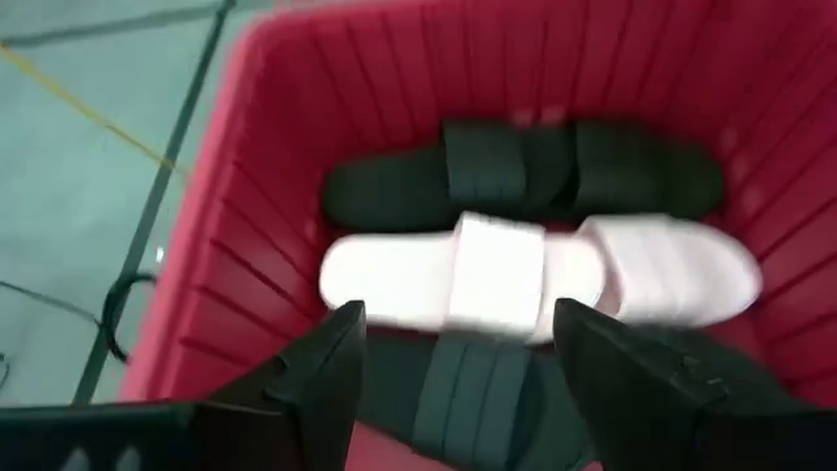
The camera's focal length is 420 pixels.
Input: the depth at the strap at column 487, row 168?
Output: 379 millimetres
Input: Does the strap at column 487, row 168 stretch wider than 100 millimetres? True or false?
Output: false
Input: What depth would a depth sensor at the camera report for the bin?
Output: 392 millimetres
